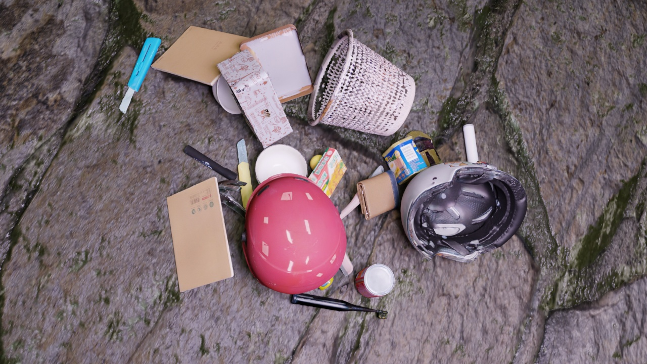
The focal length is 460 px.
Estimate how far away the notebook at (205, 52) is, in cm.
106.3
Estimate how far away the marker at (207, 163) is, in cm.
104.4
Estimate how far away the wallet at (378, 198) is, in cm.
104.5
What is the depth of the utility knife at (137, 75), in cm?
107.9
